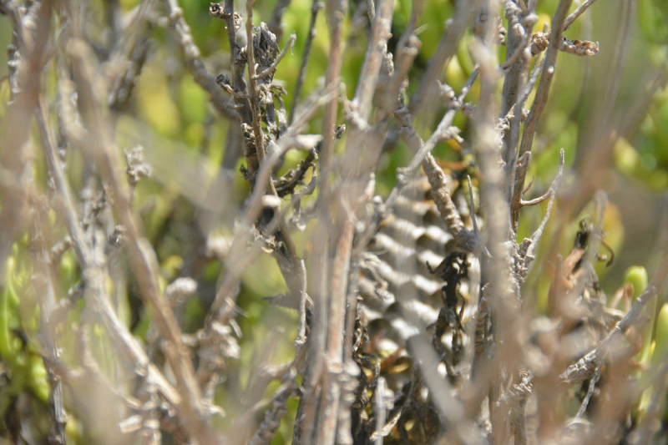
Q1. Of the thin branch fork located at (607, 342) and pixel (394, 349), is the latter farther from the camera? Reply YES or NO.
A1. YES

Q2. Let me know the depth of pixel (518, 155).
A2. I'd say 8.4 inches.

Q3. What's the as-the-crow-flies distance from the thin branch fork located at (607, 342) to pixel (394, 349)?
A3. I'd say 3.0 inches.

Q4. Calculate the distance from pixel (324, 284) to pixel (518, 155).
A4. I'd say 2.5 inches.

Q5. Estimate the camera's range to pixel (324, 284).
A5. The camera is 6.9 inches from pixel (324, 284).

